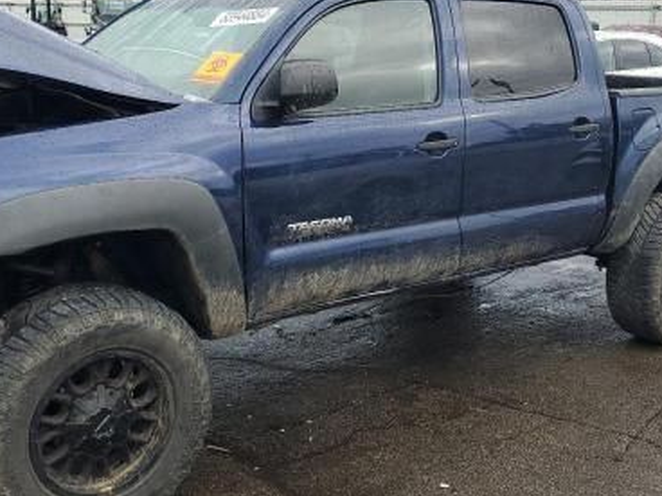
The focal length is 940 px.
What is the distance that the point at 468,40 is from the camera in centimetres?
420

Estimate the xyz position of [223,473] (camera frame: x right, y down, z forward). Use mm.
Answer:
(-427, 899, 3729)

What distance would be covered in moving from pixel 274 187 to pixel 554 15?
2.06 meters

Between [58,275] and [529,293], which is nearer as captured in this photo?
[58,275]

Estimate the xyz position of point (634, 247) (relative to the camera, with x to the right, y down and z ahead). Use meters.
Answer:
(1.62, -0.01, 5.08)

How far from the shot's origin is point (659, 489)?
12.0ft

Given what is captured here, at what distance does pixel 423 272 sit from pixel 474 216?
36 centimetres

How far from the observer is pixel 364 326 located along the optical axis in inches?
223

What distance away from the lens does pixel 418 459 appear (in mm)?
3879

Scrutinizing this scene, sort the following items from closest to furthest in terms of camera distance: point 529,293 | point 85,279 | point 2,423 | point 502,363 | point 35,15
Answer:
point 2,423 → point 85,279 → point 502,363 → point 529,293 → point 35,15

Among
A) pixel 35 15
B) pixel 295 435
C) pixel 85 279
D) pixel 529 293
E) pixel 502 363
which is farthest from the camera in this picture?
pixel 35 15

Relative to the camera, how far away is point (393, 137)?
3.80 m

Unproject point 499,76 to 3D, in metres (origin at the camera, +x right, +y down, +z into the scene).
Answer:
(0.77, -0.79, 4.31)

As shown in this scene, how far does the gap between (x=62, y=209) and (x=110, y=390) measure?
26.0 inches

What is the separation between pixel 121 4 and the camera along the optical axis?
2805cm

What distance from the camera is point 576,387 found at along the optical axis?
4.74m

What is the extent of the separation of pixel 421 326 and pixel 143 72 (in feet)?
8.38

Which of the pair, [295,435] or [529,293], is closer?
[295,435]

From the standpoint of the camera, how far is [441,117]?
3.99 meters

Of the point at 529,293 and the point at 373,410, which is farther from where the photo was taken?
the point at 529,293

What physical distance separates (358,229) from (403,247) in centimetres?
26

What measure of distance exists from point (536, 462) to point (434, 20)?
6.31ft

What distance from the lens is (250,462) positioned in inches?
151
